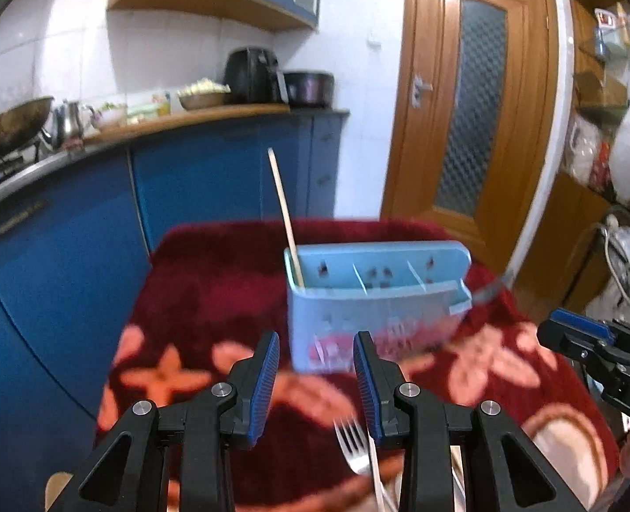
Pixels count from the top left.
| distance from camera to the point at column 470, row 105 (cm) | 108.2 |
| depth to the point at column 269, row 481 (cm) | 15.5 |
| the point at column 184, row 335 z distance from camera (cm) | 28.1 |
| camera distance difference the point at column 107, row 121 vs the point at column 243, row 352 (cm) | 23.0 |
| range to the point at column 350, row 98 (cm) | 134.0 |
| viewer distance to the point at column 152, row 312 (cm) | 29.6 |
